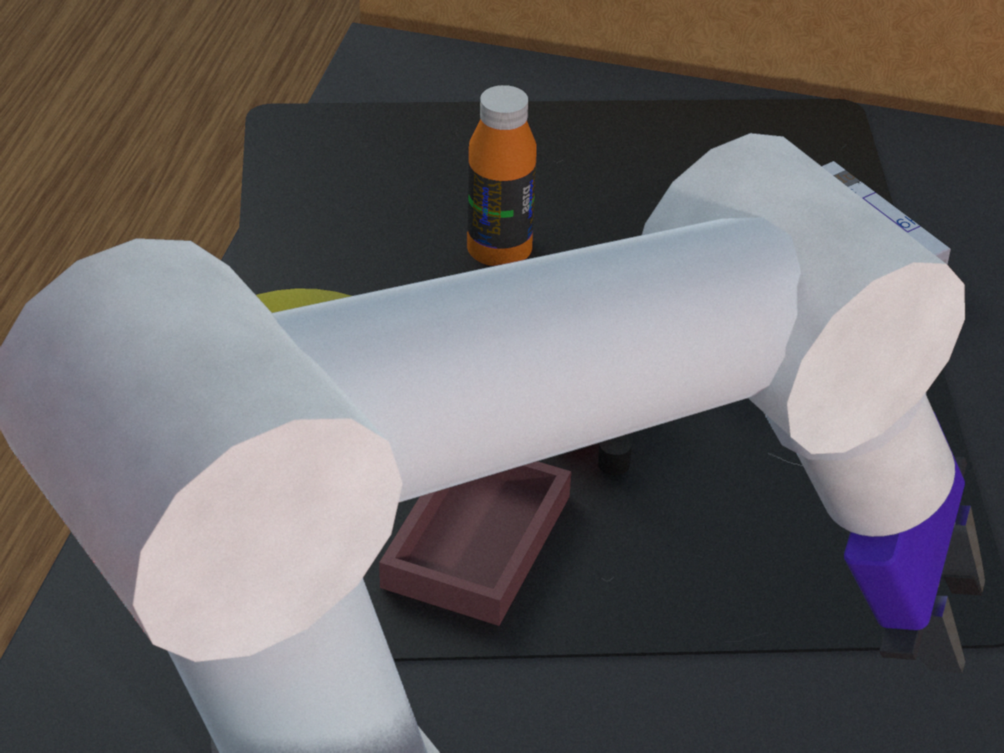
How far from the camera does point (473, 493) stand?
129.5cm

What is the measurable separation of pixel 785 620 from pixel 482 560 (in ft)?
0.567

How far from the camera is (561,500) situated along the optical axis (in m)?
1.283

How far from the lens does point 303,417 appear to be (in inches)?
25.54

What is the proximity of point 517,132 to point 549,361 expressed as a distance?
2.137 ft

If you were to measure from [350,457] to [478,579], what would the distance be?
1.909 feet

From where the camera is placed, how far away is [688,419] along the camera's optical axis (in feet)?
4.435

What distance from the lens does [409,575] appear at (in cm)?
122.5

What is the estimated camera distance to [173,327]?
2.215 feet

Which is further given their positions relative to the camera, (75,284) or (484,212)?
(484,212)

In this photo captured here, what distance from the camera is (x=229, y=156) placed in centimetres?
299.3

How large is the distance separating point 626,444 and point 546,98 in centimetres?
38.7

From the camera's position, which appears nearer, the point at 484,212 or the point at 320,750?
the point at 320,750

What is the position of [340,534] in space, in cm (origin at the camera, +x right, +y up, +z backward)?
(-5.0, -4.9, -68.9)

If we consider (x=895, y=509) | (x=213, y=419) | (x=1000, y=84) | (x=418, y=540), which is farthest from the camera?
(x=1000, y=84)

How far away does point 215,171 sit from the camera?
2.968m

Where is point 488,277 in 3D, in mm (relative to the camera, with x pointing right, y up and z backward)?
(-5, 35, -777)

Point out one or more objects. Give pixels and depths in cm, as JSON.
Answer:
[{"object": "tray", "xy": [476, 540], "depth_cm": 126.6}]
